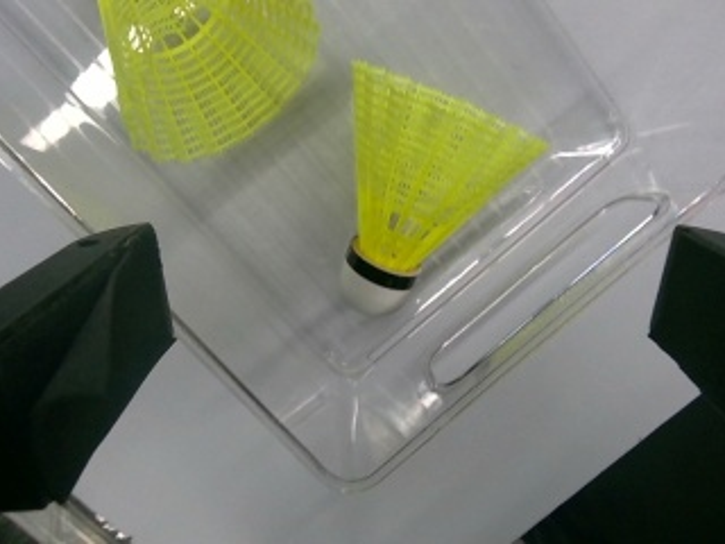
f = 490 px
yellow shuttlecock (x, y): (420, 180)
